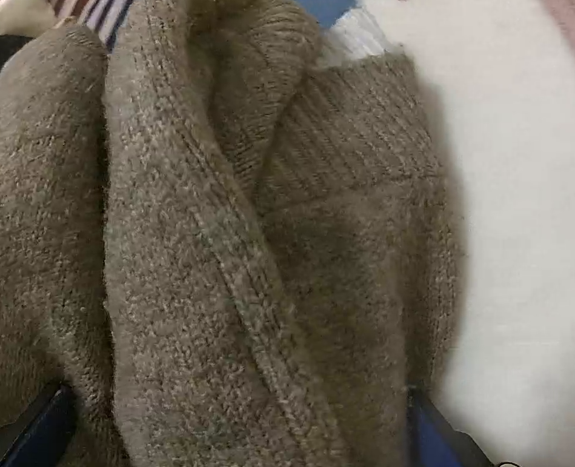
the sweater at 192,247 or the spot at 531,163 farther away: The spot at 531,163
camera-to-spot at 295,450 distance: 0.071m
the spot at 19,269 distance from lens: 0.081m
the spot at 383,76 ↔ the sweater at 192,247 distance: 0.094m
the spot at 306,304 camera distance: 0.103m
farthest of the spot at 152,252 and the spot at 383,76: The spot at 383,76
